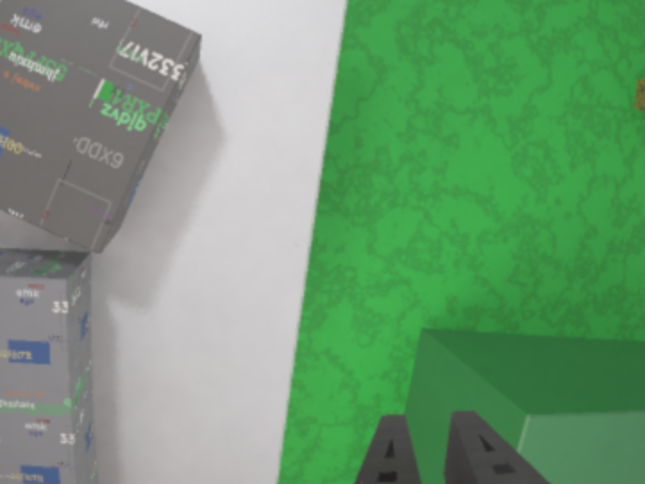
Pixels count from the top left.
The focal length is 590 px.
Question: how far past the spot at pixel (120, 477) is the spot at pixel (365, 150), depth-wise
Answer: The spot at pixel (365, 150) is 0.943 meters farther back.

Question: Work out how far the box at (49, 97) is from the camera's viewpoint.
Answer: Estimated at 0.227 meters.

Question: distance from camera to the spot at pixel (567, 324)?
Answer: Roughly 1.482 meters from the viewpoint.

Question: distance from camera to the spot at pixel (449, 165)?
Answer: Close to 1.331 meters.

